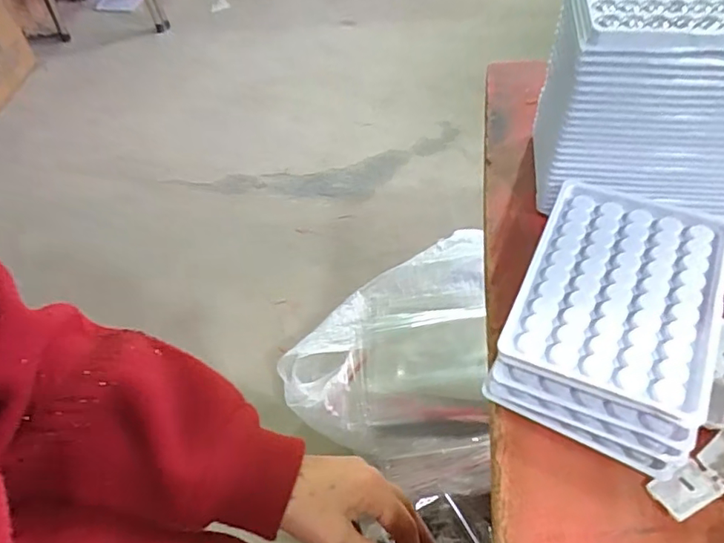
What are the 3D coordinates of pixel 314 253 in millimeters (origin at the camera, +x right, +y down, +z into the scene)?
(-92, -35, 1052)

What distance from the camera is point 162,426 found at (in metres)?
0.33

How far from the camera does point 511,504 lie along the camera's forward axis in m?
0.25

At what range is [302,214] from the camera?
1.08 meters

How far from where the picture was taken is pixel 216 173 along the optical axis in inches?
45.18

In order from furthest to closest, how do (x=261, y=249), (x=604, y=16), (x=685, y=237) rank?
(x=261, y=249), (x=685, y=237), (x=604, y=16)

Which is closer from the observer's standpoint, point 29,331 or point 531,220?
point 29,331

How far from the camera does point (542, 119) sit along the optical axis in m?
0.39

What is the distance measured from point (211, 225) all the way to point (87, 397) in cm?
81.1

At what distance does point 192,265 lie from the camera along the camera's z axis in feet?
3.66

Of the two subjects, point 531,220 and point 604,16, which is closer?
point 604,16

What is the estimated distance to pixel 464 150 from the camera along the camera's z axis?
119.0 cm

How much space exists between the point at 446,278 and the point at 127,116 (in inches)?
32.54

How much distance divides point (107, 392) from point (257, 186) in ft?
2.79

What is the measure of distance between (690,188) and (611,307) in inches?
4.32

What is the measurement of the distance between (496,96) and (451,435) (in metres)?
0.41

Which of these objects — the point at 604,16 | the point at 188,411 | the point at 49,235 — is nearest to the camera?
the point at 604,16

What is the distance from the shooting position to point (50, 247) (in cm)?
119.6

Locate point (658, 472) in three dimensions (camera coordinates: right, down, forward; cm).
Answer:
(13.8, 9.4, 25.0)

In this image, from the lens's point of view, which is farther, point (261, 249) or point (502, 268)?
point (261, 249)

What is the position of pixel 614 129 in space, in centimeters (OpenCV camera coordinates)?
(14.0, -7.9, 30.1)

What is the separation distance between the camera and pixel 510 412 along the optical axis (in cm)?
27.5

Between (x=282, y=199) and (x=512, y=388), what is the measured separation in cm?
90.0
